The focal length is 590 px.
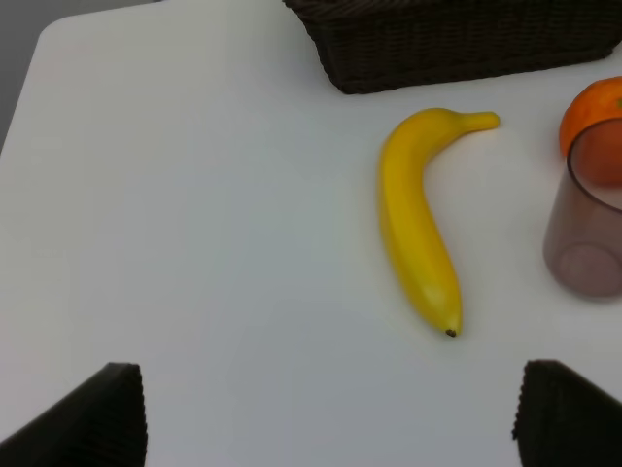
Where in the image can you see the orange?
(595, 117)

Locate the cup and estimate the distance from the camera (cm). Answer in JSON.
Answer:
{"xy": [588, 224], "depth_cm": 31.5}

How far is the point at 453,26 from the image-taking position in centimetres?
45.5

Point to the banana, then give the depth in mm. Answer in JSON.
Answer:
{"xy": [418, 224], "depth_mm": 398}

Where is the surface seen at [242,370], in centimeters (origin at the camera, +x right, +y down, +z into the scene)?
(-4.4, 9.0, 38.4)

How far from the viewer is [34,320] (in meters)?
0.425

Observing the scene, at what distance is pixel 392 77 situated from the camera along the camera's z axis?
0.498 meters

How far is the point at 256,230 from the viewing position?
448 millimetres

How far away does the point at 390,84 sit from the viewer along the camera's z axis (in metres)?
0.506

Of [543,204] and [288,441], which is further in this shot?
[543,204]

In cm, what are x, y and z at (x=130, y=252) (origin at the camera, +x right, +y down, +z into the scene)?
(-13.7, 1.7, 45.0)

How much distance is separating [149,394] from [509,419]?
22.2 centimetres

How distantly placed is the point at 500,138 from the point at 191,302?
269 millimetres

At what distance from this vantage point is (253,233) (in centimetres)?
44.7

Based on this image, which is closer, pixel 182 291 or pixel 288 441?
pixel 288 441

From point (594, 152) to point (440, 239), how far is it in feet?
0.351

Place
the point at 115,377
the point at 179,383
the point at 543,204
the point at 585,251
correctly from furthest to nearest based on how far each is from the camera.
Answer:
the point at 543,204 → the point at 179,383 → the point at 585,251 → the point at 115,377

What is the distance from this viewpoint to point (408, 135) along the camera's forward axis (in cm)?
44.8

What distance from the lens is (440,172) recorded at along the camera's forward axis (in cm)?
45.9

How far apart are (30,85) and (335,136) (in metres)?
0.314
